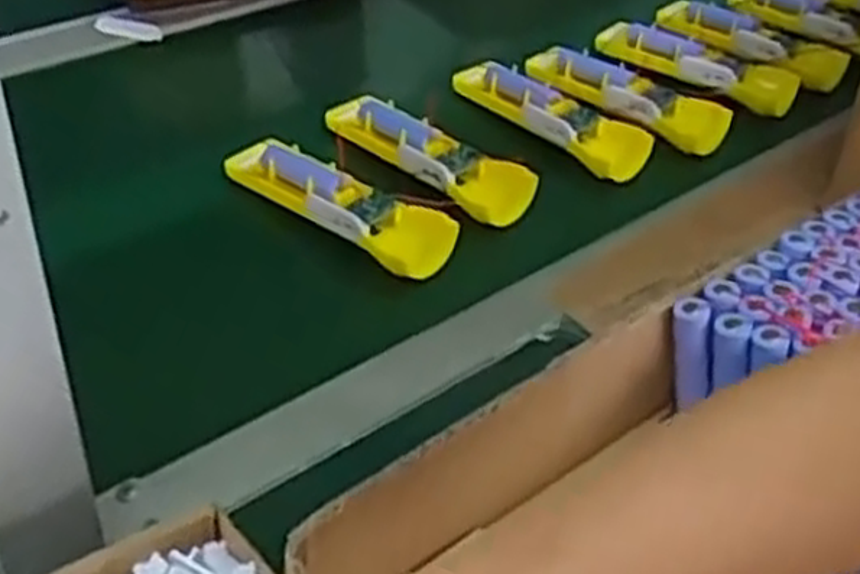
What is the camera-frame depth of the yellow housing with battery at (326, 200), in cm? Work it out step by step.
Edge pixels: (225, 158), (450, 257)
Physical span across the view ~ 15.2 cm
Span in the image = sqrt((450 - 225)**2 + (257 - 158)**2) = 246 px
Focal length ~ 1060 px
Distance from the camera = focal length * physical span / span in the image = 1060 * 15.2 / 246 = 65.5 cm
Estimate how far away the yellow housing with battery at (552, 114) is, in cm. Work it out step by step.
Edge pixels: (453, 75), (645, 165)
Physical span across the view ~ 15.2 cm
Span in the image = sqrt((645 - 453)**2 + (165 - 75)**2) = 212 px
Distance from the camera = focal length * physical span / span in the image = 1060 * 15.2 / 212 = 76.0 cm
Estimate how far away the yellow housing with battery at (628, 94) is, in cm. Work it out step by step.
Edge pixels: (524, 60), (724, 138)
Physical span across the view ~ 15.8 cm
Span in the image = sqrt((724 - 524)**2 + (138 - 60)**2) = 215 px
Distance from the camera = focal length * physical span / span in the image = 1060 * 15.8 / 215 = 77.9 cm
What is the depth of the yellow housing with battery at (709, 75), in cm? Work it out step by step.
Edge pixels: (598, 34), (795, 99)
Physical span across the view ~ 16.3 cm
Span in the image = sqrt((795 - 598)**2 + (99 - 34)**2) = 207 px
Distance from the camera = focal length * physical span / span in the image = 1060 * 16.3 / 207 = 83.5 cm
